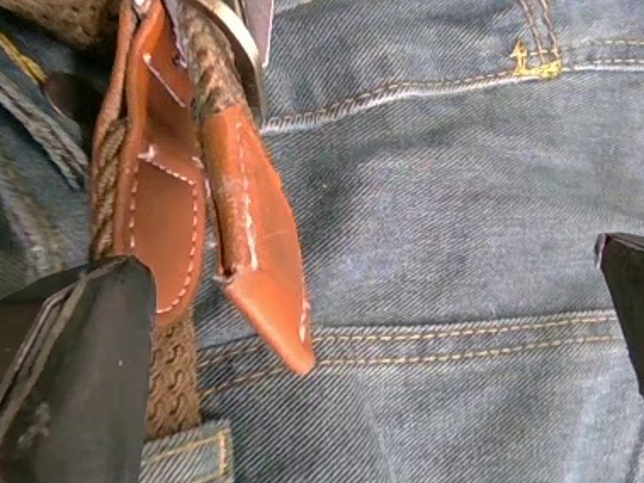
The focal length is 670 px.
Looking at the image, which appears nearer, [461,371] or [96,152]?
[96,152]

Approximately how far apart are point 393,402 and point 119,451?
10.4 cm

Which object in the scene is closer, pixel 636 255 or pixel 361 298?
pixel 636 255

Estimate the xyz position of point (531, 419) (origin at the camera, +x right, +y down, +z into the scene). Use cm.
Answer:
(5.9, 5.0, 19.0)

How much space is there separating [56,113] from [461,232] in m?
0.11

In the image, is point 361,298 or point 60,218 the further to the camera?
point 361,298

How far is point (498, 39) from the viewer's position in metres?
0.21

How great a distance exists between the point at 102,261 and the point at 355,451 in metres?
0.10

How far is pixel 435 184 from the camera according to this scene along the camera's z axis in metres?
0.19

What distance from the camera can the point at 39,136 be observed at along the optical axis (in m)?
0.13

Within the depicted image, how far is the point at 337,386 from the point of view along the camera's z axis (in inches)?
6.50

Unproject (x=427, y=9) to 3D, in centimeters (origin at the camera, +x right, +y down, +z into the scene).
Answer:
(3.2, -7.1, 20.1)

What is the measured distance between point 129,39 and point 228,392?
3.18 inches

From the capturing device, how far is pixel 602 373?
0.673ft

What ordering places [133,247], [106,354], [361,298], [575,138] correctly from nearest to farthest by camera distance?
[106,354]
[133,247]
[361,298]
[575,138]

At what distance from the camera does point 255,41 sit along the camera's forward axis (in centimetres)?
11.7

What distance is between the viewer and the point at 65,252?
0.423 ft

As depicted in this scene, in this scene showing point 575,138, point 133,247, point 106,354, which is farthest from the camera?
point 575,138

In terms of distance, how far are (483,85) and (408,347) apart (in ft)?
0.28

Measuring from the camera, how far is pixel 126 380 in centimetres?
8.4

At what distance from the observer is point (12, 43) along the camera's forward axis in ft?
0.43

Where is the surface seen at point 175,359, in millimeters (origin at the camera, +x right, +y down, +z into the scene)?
(-28, 22, 126)

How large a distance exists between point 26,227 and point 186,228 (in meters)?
0.03
